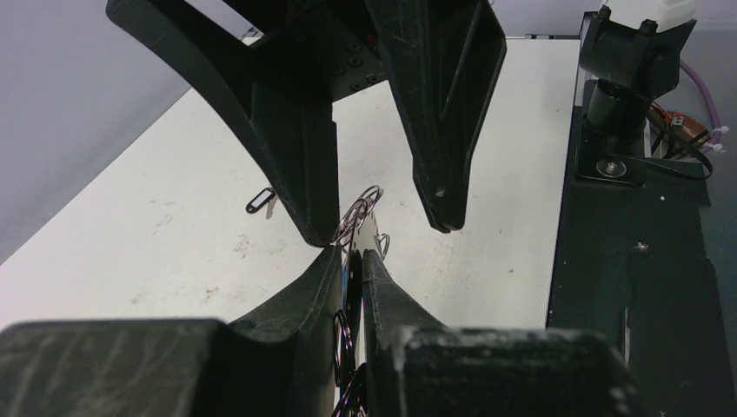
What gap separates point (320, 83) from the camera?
0.592 ft

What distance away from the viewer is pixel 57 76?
58.8 cm

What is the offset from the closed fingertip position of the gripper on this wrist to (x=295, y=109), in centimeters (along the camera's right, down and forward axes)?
(-2.7, -6.3, 1.8)

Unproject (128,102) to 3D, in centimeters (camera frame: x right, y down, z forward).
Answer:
(-44.8, -20.8, 70.1)

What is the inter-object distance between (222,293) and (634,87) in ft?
1.640

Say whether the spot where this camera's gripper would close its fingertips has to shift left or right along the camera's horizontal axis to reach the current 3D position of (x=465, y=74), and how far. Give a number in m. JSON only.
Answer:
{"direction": "right", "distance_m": 0.042}

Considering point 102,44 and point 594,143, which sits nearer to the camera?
point 594,143

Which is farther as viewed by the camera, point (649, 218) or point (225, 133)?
point (225, 133)

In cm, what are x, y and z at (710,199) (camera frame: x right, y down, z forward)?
(36.1, -1.5, 39.0)

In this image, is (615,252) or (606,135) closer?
(615,252)

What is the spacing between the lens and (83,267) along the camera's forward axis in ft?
1.642

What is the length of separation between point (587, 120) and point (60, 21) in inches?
30.76

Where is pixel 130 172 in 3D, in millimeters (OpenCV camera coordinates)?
(-390, -68, 618)

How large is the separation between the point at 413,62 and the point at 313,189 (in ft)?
0.246

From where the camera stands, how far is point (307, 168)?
0.541 feet

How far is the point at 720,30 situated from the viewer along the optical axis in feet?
1.855

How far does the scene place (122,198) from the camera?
58.0 cm

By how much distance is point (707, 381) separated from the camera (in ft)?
0.948

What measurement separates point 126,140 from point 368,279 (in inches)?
30.12

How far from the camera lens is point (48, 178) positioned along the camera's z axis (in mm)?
606

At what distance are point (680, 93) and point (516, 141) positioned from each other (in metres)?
0.232

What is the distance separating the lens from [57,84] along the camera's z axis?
59.0cm

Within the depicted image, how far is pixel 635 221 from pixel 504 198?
132mm

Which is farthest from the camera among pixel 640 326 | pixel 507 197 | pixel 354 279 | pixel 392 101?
pixel 392 101

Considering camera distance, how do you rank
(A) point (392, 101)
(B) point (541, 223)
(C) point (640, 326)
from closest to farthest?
(C) point (640, 326), (B) point (541, 223), (A) point (392, 101)

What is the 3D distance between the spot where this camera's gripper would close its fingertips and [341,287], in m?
0.037

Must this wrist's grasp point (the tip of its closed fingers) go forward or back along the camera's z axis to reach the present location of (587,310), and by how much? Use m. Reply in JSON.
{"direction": "forward", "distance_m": 0.192}
